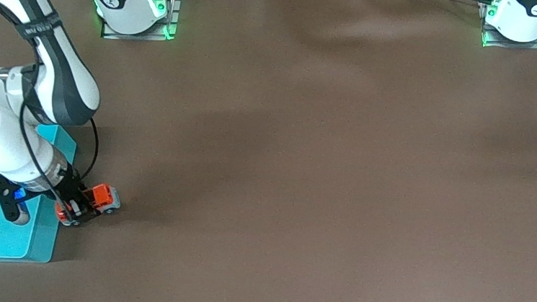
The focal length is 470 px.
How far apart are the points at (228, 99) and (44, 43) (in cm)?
51.7
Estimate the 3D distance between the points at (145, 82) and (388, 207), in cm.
69.8
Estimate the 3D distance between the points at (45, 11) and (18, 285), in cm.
64.1
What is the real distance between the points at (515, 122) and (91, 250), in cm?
105.7
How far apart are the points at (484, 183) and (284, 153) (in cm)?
48.4
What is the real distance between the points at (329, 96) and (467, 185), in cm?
40.8
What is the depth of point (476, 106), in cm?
118.3
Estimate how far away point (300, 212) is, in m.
1.098
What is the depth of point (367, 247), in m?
1.070
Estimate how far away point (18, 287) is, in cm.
104.3
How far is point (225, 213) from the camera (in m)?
1.097
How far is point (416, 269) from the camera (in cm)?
105.4
